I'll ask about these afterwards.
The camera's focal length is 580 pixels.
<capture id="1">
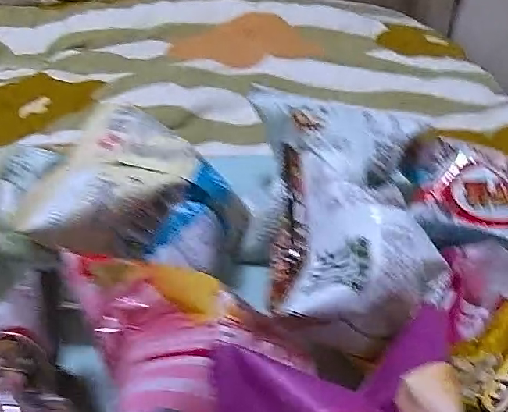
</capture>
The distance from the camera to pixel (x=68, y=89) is 88 centimeters.
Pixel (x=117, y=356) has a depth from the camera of 20 centimeters.
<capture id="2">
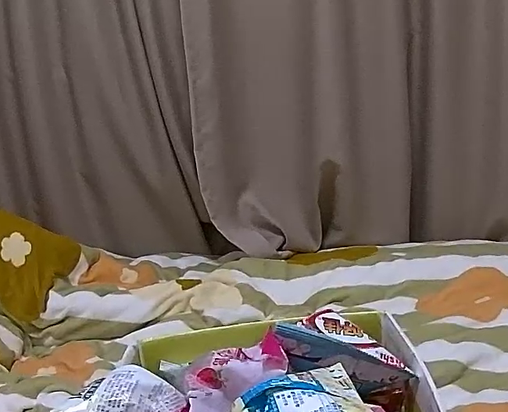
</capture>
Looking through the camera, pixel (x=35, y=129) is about 155 centimeters away.
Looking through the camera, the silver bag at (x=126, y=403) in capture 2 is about 36 centimeters away.
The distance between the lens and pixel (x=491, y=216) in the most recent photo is 158 centimeters.
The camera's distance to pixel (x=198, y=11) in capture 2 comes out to 139 centimeters.
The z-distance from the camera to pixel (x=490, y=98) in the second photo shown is 150 centimeters.
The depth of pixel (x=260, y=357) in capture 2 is 39 centimeters.
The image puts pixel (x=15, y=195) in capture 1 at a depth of 26 centimeters.
